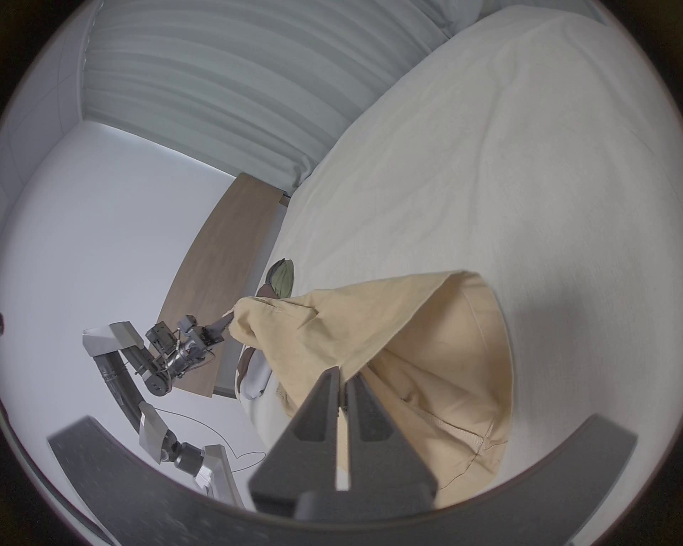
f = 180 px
what depth is the point at (180, 252) at
A rough figure will do.
92 centimeters.
Is the separation between the point at (473, 228) and the camera under 24 centimeters?
Yes.
Out of the point at (425, 134) and the point at (304, 147), which one is the farther away?
The point at (304, 147).
Estimate the real-world distance between the point at (180, 252) and the point at (290, 192). A rough figure will do.
91 centimeters.
What's the straight distance from the point at (425, 134) over to the point at (199, 178)? A rough figure will do.
157 centimeters.
distance camera the point at (247, 257)
A rough figure will do.
110 centimeters.
